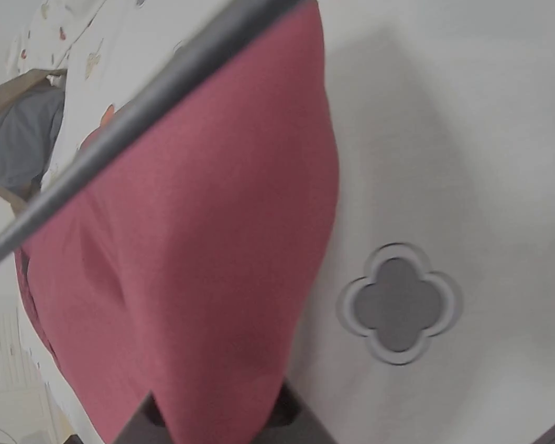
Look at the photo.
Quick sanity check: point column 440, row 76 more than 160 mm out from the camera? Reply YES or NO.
NO
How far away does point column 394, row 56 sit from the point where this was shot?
About 10.5 cm from the camera.
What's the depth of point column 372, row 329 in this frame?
About 11.5 cm.
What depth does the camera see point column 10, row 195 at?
Around 46.8 cm.
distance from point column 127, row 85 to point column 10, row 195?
Close to 54.6 cm.
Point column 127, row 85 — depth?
About 24.9 cm from the camera.
